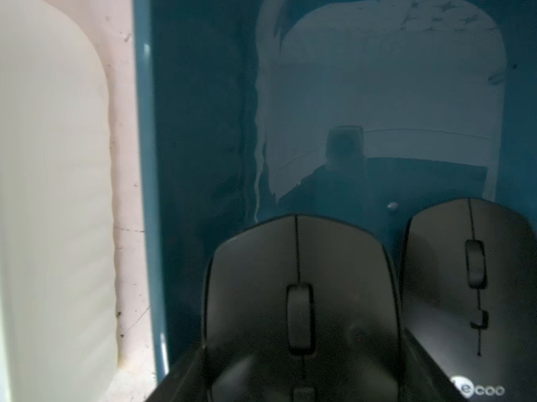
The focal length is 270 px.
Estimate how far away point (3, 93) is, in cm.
9.4
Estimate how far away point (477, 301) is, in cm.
10.4
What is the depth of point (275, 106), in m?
0.131
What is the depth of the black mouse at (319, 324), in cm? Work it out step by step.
Actual span ~ 5.3 cm
Endpoints: (203, 324), (399, 324)
Span in pixels = 399 - 203 = 196 px
Depth = focal length * actual span / span in pixels = 270 * 5.3 / 196 = 7.3 cm
